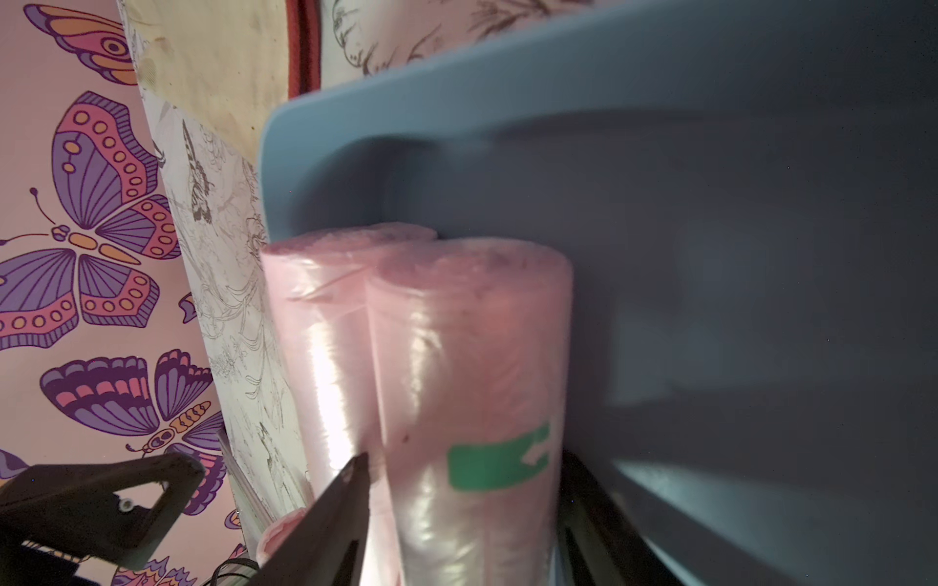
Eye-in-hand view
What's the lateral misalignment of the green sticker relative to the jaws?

0.4 cm to the right.

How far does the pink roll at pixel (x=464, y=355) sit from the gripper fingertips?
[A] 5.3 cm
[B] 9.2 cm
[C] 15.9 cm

[A]

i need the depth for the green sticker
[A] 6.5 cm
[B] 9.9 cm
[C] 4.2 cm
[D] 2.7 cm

[A]

